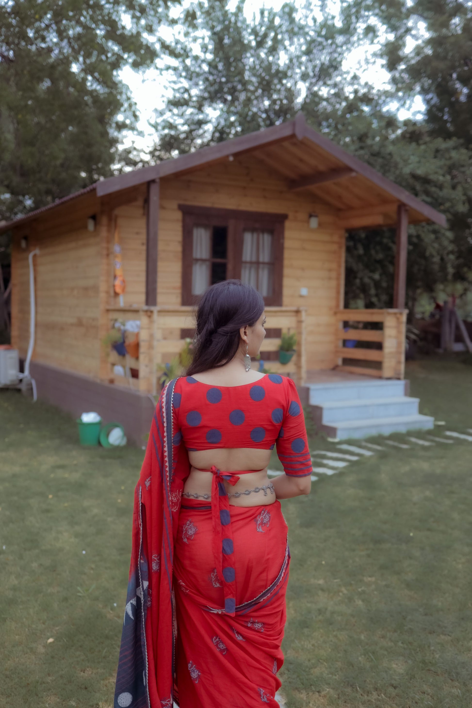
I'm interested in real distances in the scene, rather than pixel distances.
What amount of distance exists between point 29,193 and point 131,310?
9.17 m

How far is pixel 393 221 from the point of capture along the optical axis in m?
10.6

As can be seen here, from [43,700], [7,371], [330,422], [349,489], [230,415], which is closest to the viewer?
[230,415]

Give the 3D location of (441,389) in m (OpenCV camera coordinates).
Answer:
(4.23, 0.74, 12.48)

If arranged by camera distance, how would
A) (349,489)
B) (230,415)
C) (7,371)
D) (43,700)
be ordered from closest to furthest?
(230,415) < (43,700) < (349,489) < (7,371)

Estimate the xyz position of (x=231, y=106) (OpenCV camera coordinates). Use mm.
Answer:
(-120, -6631, 16203)

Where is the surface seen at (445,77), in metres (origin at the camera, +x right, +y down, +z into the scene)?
(5.45, -7.21, 15.77)

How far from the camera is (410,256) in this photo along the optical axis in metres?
14.1

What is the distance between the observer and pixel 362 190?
9.80 metres

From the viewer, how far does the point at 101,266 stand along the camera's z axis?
870cm

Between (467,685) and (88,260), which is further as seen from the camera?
(88,260)

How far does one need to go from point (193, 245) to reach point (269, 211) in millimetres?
1524

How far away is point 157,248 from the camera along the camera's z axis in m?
7.97

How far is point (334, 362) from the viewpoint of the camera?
36.3 ft

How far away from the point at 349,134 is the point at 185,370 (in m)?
12.2

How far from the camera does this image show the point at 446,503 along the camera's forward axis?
217 inches

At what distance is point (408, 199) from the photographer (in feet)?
30.9

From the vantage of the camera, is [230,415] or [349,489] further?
[349,489]

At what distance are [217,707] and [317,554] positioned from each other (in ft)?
8.44

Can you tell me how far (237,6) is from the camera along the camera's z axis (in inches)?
653

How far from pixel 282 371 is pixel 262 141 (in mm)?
3174

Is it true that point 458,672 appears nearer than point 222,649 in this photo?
No

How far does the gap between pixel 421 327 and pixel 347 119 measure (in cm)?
946
